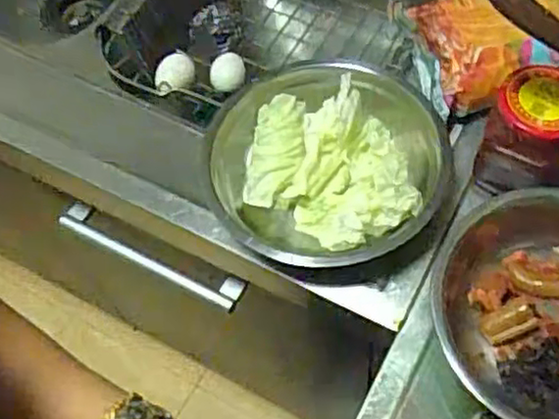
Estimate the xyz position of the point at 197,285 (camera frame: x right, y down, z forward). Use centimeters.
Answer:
(-7.9, 7.4, 69.5)

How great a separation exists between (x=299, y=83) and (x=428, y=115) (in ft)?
0.41

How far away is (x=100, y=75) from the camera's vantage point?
71.3cm

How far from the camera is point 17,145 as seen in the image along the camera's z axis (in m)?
0.66

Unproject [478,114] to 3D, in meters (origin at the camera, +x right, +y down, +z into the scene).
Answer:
(0.185, -0.089, 0.621)

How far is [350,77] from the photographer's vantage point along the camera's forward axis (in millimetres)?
588

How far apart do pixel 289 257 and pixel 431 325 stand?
0.12 meters

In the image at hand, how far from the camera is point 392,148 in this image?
56.2 cm

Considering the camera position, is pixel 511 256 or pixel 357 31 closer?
pixel 511 256

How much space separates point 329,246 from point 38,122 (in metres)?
0.31

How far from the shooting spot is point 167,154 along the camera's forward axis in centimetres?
66.1

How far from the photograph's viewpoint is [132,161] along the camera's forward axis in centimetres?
66.0

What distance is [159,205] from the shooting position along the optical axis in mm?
617

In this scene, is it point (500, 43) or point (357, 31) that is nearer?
point (500, 43)

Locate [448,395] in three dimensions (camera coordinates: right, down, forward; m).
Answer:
(0.126, 0.138, 0.511)

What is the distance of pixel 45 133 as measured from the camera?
2.176 ft

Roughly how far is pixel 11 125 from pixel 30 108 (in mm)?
25

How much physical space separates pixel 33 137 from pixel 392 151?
0.34m

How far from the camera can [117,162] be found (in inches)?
25.81

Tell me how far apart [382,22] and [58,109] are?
386mm
